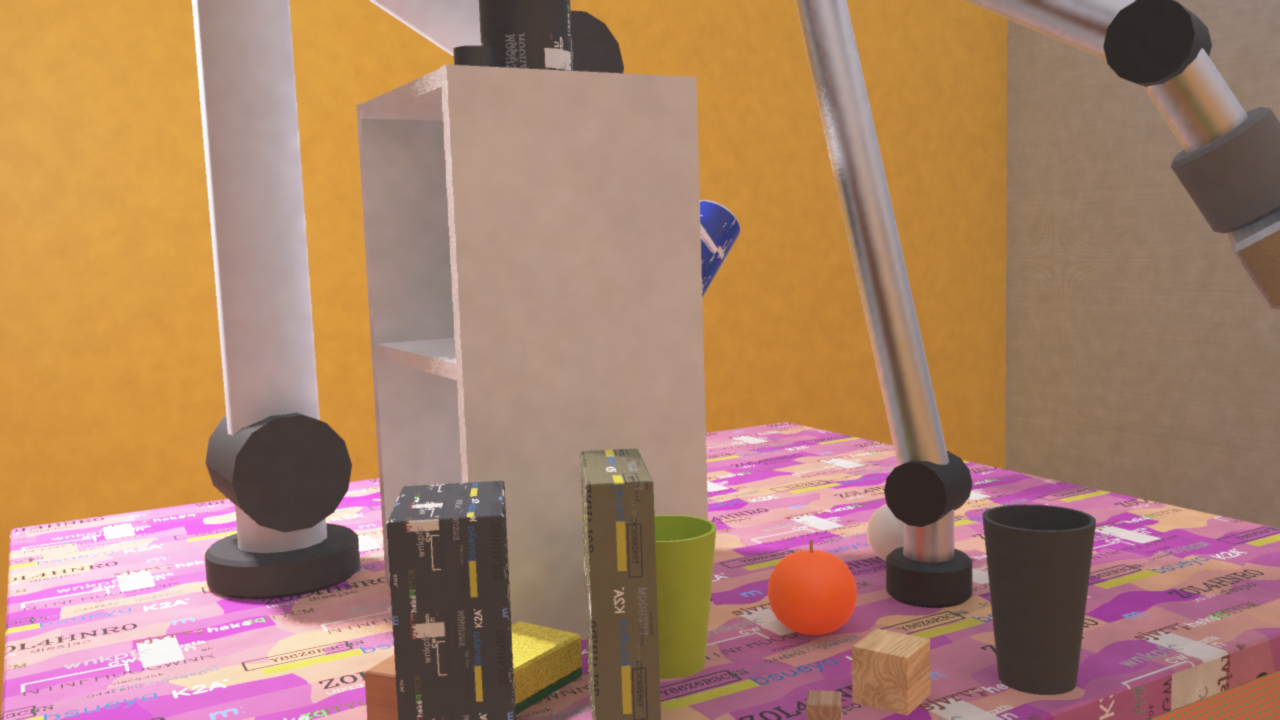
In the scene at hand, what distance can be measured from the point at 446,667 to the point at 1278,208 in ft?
1.899

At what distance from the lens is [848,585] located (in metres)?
0.822

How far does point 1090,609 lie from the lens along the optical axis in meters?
0.875

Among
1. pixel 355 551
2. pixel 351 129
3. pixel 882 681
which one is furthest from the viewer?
pixel 351 129

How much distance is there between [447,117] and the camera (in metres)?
0.763

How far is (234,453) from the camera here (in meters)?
0.954

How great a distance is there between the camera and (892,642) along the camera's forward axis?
71.8 cm

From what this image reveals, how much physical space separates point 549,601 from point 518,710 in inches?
4.87

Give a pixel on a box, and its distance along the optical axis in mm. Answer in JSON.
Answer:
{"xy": [620, 585], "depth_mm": 632}

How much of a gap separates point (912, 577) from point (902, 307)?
8.69 inches

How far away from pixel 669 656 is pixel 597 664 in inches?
5.40

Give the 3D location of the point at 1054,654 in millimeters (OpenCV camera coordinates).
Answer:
(271, 192, 712)

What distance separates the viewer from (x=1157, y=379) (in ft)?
14.358

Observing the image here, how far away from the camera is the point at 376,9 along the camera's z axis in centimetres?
333.6

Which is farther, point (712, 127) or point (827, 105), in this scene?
point (712, 127)

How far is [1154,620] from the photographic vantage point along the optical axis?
846 mm

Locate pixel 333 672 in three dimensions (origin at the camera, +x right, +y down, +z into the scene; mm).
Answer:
(-224, 229, 797)
